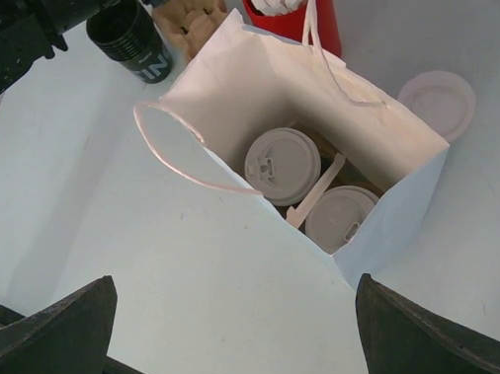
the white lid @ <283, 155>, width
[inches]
My estimate is 3.5 inches.
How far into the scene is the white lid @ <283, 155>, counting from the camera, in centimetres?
I'd estimate 49.4 centimetres.
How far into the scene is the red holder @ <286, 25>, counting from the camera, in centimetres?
Around 51.2 centimetres.
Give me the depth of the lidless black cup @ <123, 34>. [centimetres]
Roughly 58.9 centimetres from the viewpoint.
